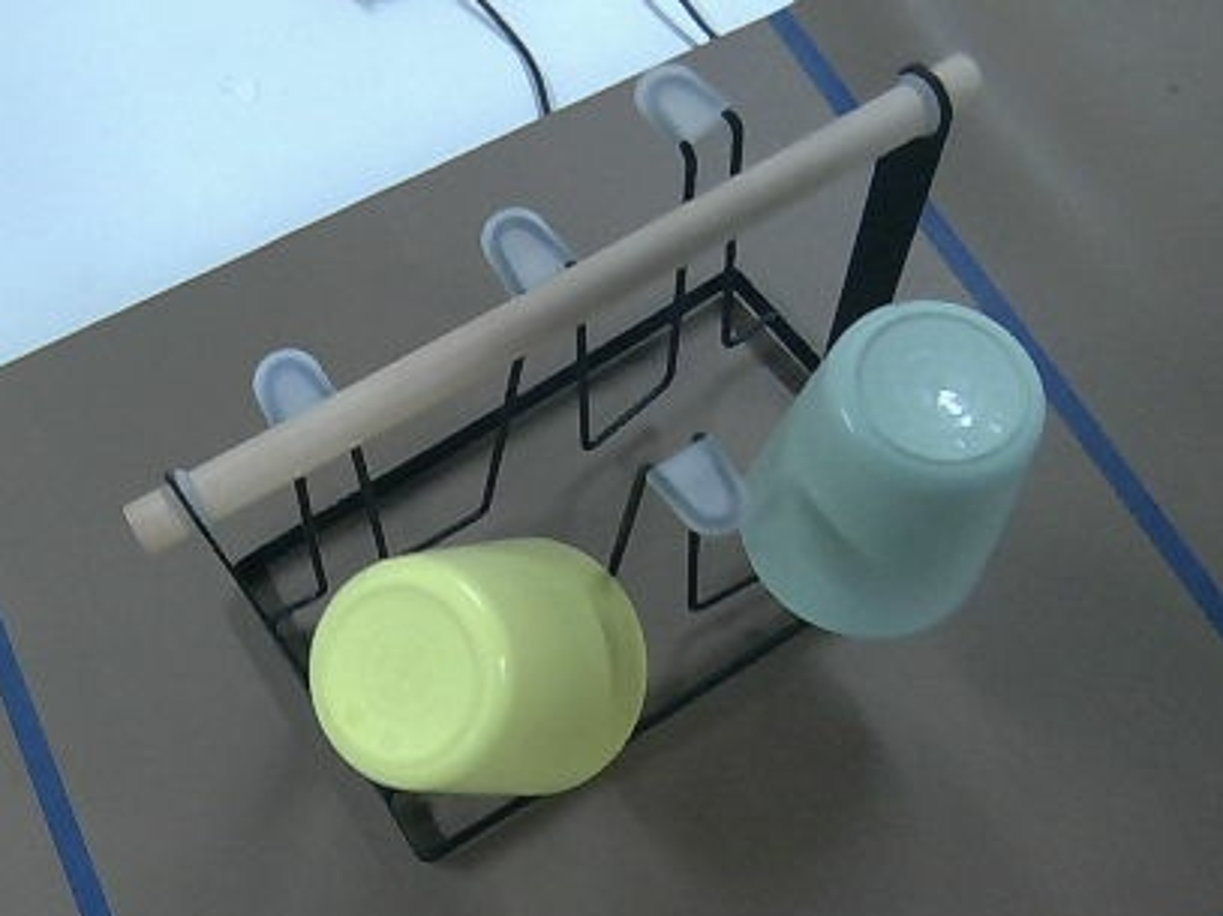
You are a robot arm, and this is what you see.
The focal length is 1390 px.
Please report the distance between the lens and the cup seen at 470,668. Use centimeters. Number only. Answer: 34.2
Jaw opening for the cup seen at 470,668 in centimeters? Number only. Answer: 6.3
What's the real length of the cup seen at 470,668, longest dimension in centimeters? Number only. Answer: 9.0
